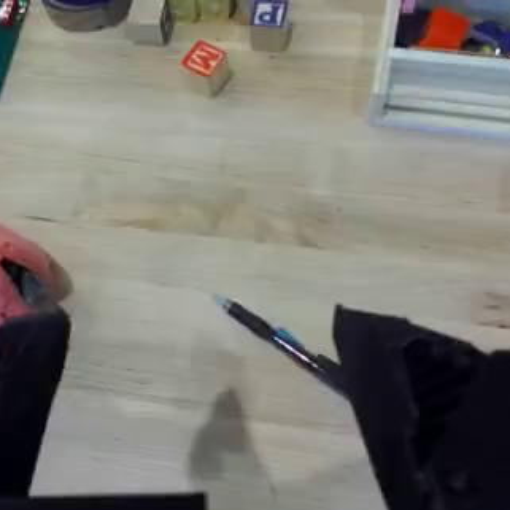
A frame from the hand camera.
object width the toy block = 4.1 cm
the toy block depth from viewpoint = 48.4 cm
